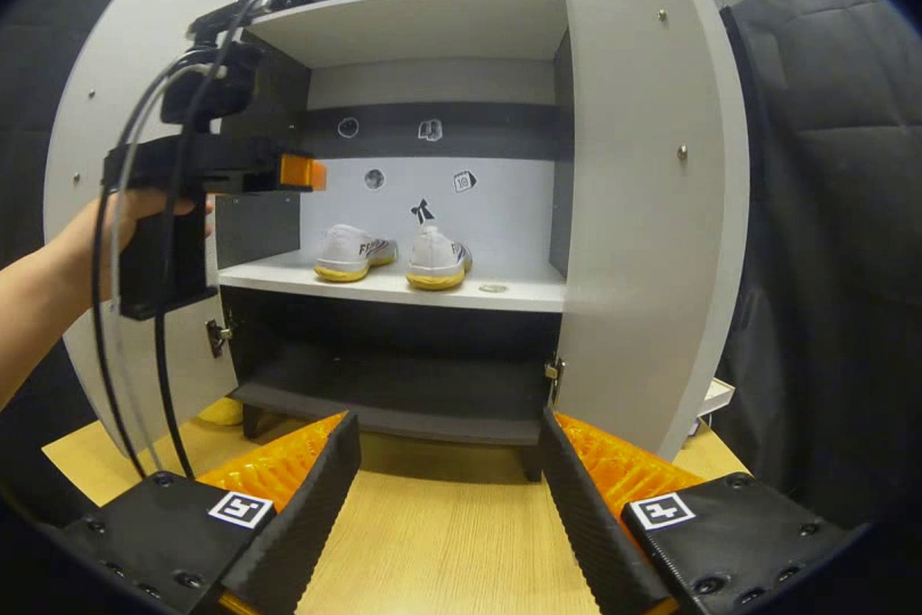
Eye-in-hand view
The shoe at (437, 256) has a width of 0.069 metres.
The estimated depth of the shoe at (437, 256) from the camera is 0.407 metres.
